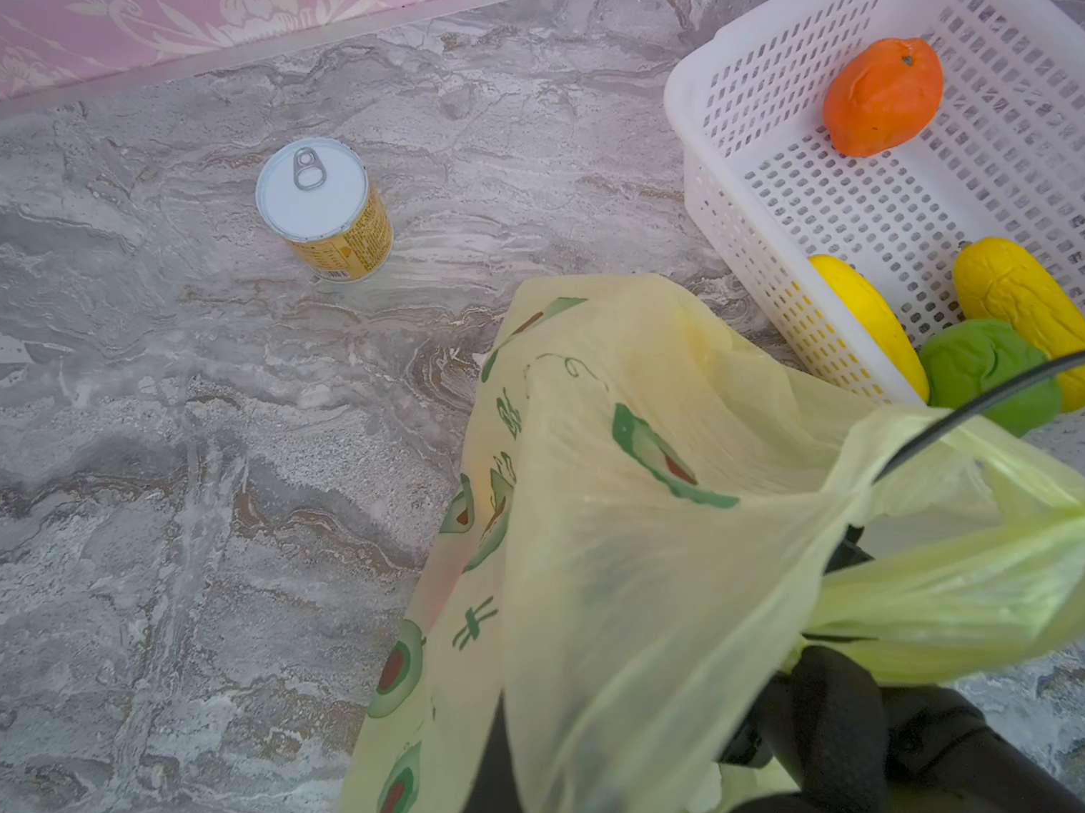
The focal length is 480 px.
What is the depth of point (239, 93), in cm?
42.0
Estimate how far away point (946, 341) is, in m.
0.319
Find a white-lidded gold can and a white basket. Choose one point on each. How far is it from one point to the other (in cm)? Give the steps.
White-lidded gold can: at (319, 203), depth ≈ 32.6 cm
White basket: at (1053, 158), depth ≈ 34.6 cm
Offset in the image plane ≈ 52.1 cm
Depth offset = 34.6 - 32.6 = 2.0 cm
Distance = √(offset in the image plane² + depth offset²) = √(52.1² + 2.0²) = 52.1 cm
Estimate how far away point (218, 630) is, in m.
0.315
